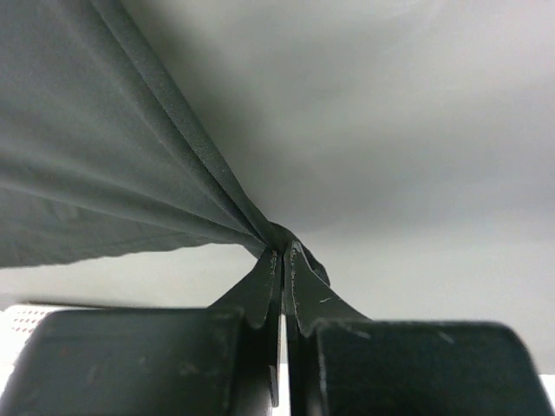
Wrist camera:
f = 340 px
Prompt: please estimate depth for point (120, 192)
A. 10 centimetres B. 22 centimetres
Response: B. 22 centimetres

Prompt: how far away is point (404, 50) from the camera in this shot
A. 35 centimetres B. 8 centimetres C. 21 centimetres D. 13 centimetres
Response: D. 13 centimetres

Prompt: Depth of point (393, 295) from the viewer?
A. 25 centimetres B. 14 centimetres C. 8 centimetres D. 5 centimetres
Response: A. 25 centimetres

Prompt: What's the z-distance of point (449, 355) from the camera?
A. 3 centimetres B. 5 centimetres
Response: A. 3 centimetres

Prompt: which one is more distant point (516, 305) or point (366, 166)
A. point (516, 305) B. point (366, 166)
Response: A. point (516, 305)

Prompt: In this picture, how far from the camera is point (385, 170)?
A. 17 centimetres B. 31 centimetres C. 56 centimetres
Response: A. 17 centimetres

